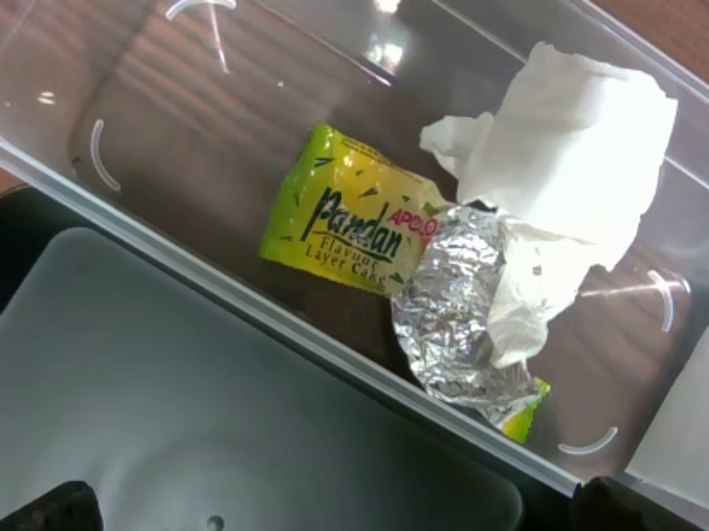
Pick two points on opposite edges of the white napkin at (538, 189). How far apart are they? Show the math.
True size ~ 9.5 cm
Endpoints: (458, 117), (618, 261)
Size in the image = sqrt((618 - 458)**2 + (261 - 117)**2) = 215 px
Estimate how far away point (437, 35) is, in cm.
26.1
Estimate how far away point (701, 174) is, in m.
0.202
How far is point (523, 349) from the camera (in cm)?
23.1
